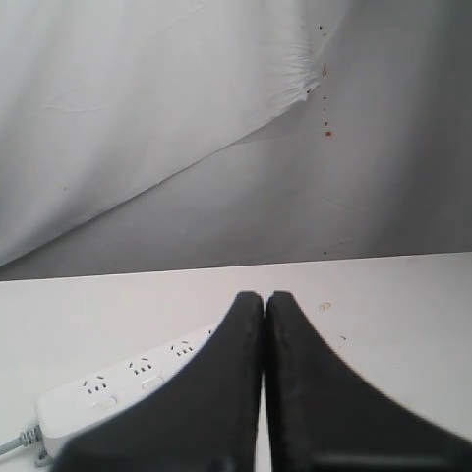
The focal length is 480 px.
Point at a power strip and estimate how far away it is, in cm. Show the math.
Position in the image: (78, 405)
Edge pixels: (42, 430), (186, 335)
Size in the image = sqrt((186 - 42)**2 + (430 - 335)**2) = 173 px
Physical size ~ 15.4 cm
Depth = focal length * physical size / size in the image = 480 * 15.4 / 173 = 42.7 cm
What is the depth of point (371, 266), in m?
0.688
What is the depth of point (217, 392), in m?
0.071
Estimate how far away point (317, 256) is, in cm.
100.6
